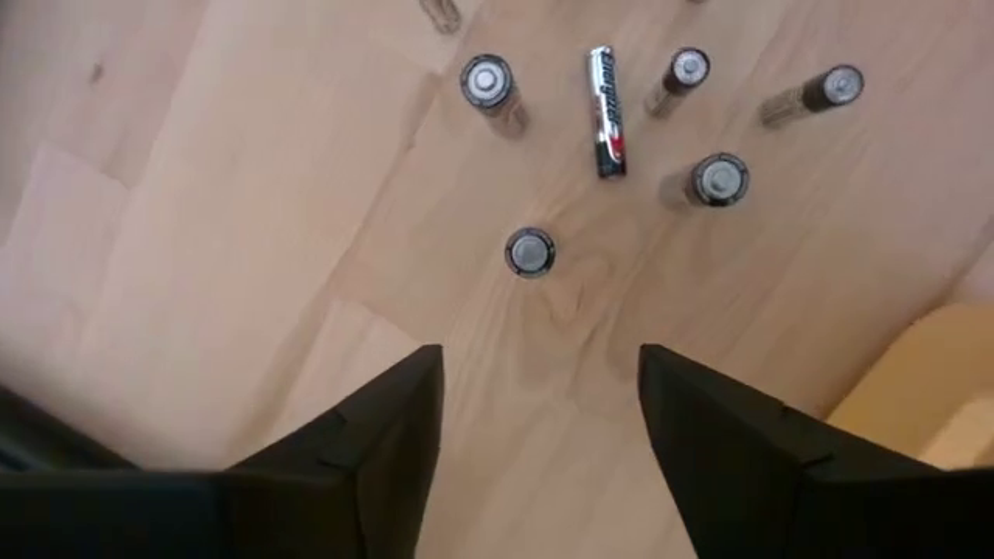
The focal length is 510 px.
The true width of the dark battery located at column 719, row 176 is 1.4 centimetres.
The range from the camera to the dark battery located at column 719, row 176 is 12.8 centimetres.
